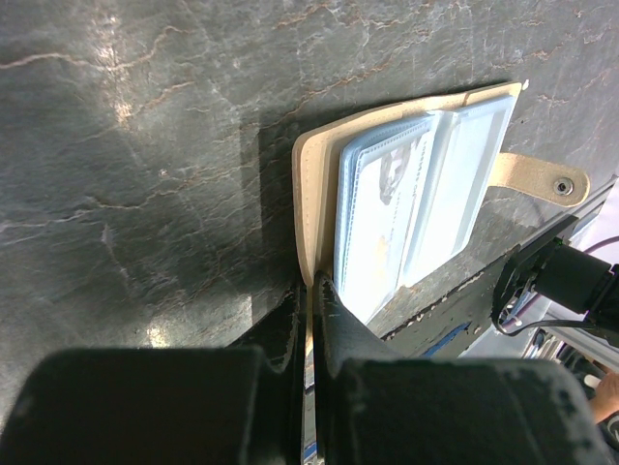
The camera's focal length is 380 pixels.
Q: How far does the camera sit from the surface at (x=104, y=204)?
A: About 8.8 cm from the camera.
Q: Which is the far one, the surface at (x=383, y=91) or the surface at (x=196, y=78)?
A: It would be the surface at (x=383, y=91).
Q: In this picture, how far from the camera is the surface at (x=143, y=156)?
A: It's about 8.9 cm away.
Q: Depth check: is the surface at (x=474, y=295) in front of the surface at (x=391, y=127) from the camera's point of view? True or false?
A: false
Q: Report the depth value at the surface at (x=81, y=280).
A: The surface at (x=81, y=280) sits about 9.2 cm away.
